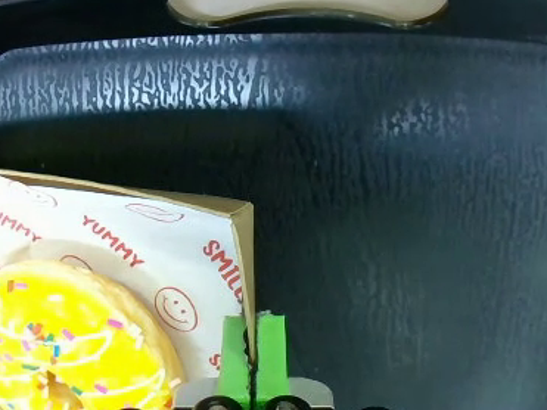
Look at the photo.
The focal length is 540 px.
Determine whether the point at (409, 34) is located at a distance greater than 270 mm from the camera. (yes/no)
no
Can you see whether the point at (415, 322) or the point at (326, 103) is farther from the camera?
point at (415, 322)
So how far away from us is the point at (409, 118) in this picture? Give it in millimeters. Digits only.
177
What depth does the camera see the point at (465, 341) at? Give it in millimeters. Digits only.
213
how far away is the point at (407, 282) from the camera in this shot
Give it in millimeters. Digits only.
202
So how far is the point at (407, 282) from the point at (409, 118)? Give it in millimeters. Digits only.
65
camera to the point at (270, 210) distance pls
Give it in millimeters. Digits only.
192
